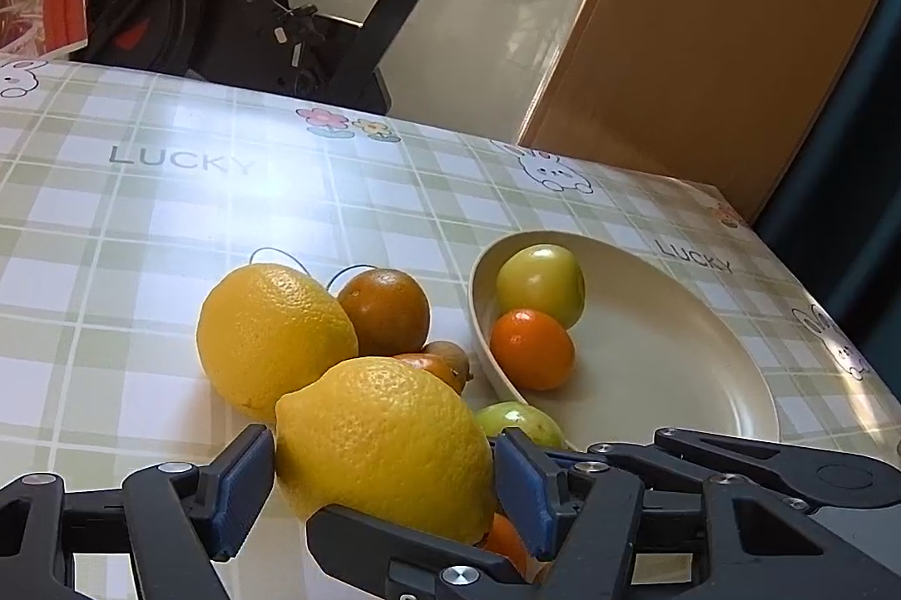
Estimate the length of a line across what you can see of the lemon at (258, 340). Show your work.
Physical size ≈ 5.3 cm
Endpoints: (209, 379), (325, 288)
Size in the image = sqrt((325 - 209)^2 + (379 - 288)^2) = 147 px
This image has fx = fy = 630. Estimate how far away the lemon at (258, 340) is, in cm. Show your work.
Depth = focal length * physical size / size in the image = 630 * 5.3 / 147 = 22.7 cm
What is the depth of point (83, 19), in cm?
101.7
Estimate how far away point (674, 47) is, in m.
0.603
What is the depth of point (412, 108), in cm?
142.1
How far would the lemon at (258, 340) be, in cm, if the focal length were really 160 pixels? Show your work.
Depth = focal length * physical size / size in the image = 160 * 5.3 / 147 = 5.8 cm
